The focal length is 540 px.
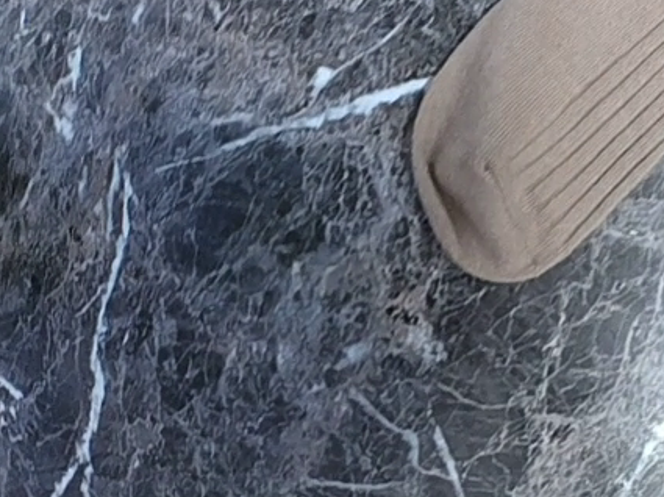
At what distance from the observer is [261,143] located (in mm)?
195

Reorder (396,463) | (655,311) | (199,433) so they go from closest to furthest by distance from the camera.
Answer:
(655,311) < (396,463) < (199,433)

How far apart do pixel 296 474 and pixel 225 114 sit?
0.144 metres

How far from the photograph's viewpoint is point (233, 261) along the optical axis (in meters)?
0.203

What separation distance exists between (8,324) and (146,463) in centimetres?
10.9

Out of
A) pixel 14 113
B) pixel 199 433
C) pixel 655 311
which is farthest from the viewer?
pixel 14 113

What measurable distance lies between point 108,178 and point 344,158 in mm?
107

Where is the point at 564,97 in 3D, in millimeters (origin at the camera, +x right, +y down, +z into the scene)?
(75, -50, 158)

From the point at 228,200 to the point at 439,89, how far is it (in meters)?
0.088

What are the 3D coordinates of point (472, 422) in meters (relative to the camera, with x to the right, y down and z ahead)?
(0.050, 0.061, 0.178)

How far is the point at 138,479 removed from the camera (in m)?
0.230

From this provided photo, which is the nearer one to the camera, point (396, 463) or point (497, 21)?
point (497, 21)

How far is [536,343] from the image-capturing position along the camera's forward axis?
17.0 centimetres

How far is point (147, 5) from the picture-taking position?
8.14 inches

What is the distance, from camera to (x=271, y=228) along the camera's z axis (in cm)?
19.6

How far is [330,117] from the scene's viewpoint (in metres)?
0.186

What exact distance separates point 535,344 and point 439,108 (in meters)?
0.085

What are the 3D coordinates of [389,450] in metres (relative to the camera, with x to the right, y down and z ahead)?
(0.022, 0.075, 0.189)

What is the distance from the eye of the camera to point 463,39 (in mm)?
169

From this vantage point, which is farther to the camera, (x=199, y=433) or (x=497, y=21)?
(x=199, y=433)

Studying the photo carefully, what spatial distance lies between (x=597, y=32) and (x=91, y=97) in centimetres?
20.7

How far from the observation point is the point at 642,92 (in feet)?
0.496

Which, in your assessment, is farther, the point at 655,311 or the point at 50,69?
the point at 50,69
